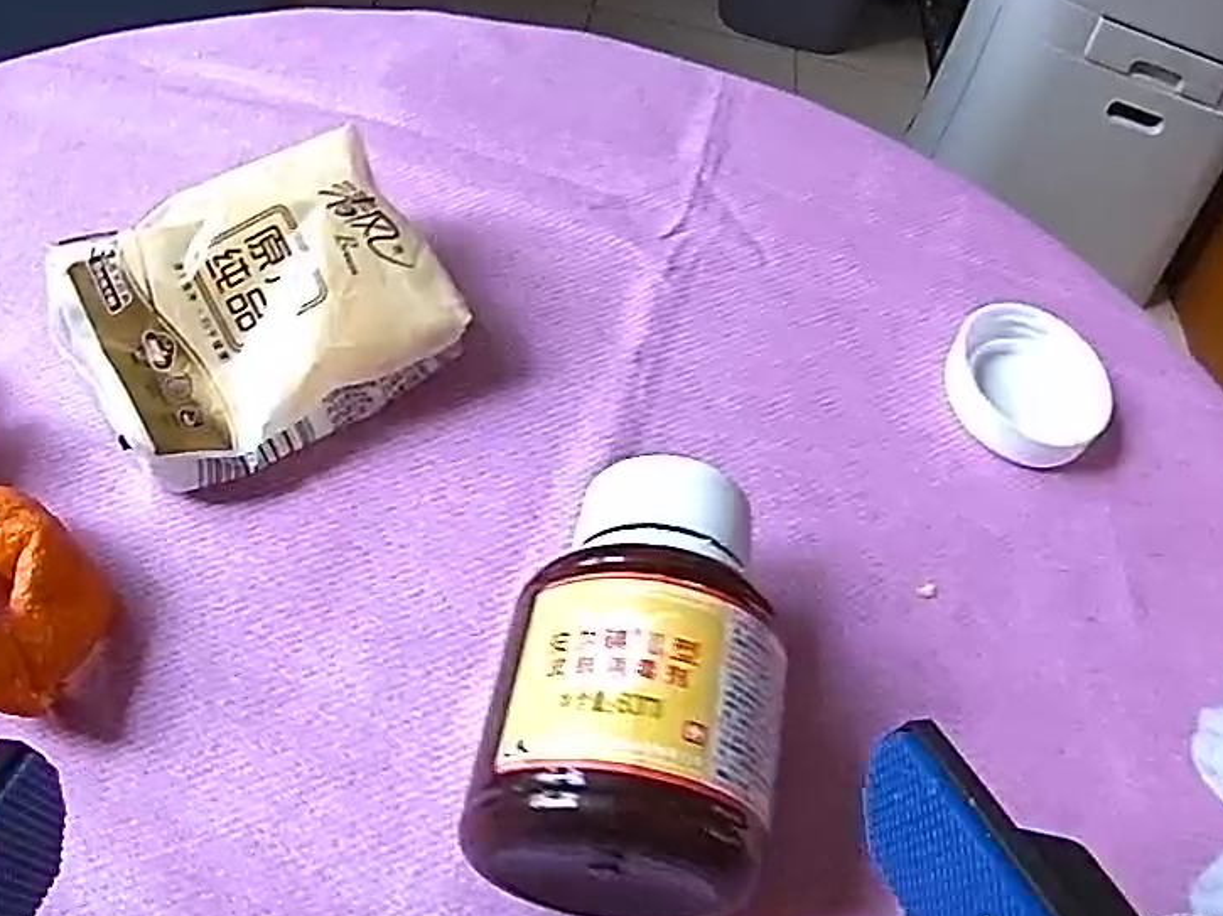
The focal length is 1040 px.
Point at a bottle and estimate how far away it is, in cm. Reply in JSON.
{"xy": [635, 722], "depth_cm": 12.9}
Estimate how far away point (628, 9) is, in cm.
137.9
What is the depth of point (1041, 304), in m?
0.237
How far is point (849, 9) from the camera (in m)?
1.282
